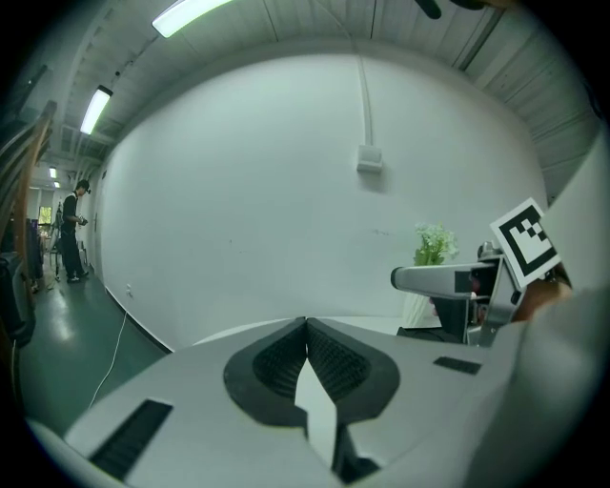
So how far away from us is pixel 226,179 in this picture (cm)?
53.9 cm
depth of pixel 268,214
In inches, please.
20.5 in
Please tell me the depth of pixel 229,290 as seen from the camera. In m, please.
0.567 m
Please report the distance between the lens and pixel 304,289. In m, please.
0.515 m
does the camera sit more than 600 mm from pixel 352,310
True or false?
False
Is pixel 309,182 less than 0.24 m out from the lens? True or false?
False
